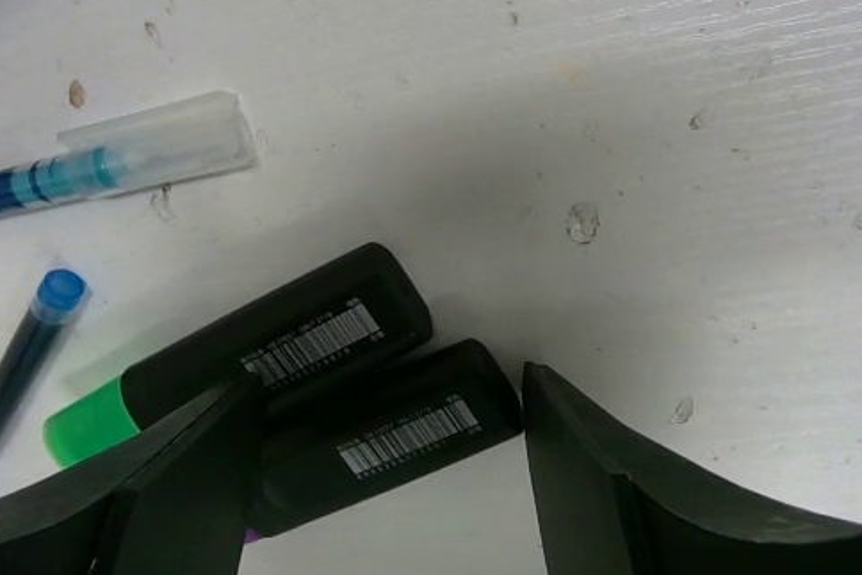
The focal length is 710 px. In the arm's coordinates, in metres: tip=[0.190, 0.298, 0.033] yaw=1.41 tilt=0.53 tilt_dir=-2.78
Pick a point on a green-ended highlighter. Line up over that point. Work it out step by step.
Green-ended highlighter: at (353, 314)
Going straight down, the gripper lands at: (393, 382)
Gap right in the picture ≈ -0.006 m
Gap up in the picture ≈ 0.017 m
Picture right, in the arm's axes = (cos(yaw), sin(yaw)) = (cos(1.41), sin(1.41)) = (0.160, 0.987)
Picture up, in the arm's axes = (-sin(yaw), cos(yaw)) = (-0.987, 0.160)
Move = gap right × picture right + gap up × picture up = -0.006 × (0.160, 0.987) + 0.017 × (-0.987, 0.160) = (-0.018, -0.003) m
Target = tip + move = (0.190, 0.298) + (-0.018, -0.003) = (0.172, 0.295) m
Length of the move = √((-0.018)² + (-0.003)²) = 0.018 m
Lined up before moving (within 0.02 m)? 0.018 < 0.02, so yes
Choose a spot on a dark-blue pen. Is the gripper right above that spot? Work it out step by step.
Dark-blue pen: at (61, 294)
Going straight down, the gripper lands at: (393, 382)
Gap right in the picture ≈ -0.083 m
Gap up in the picture ≈ 0.011 m
Picture right, in the arm's axes = (cos(yaw), sin(yaw)) = (cos(1.41), sin(1.41)) = (0.160, 0.987)
Picture up, in the arm's axes = (-sin(yaw), cos(yaw)) = (-0.987, 0.160)
Move = gap right × picture right + gap up × picture up = -0.083 × (0.160, 0.987) + 0.011 × (-0.987, 0.160) = (-0.024, -0.080) m
Target = tip + move = (0.190, 0.298) + (-0.024, -0.080) = (0.166, 0.218) m
Length of the move = √((-0.024)² + (-0.080)²) = 0.084 m
Lined up (within 0.02 m)? 0.084 ≥ 0.02, so no
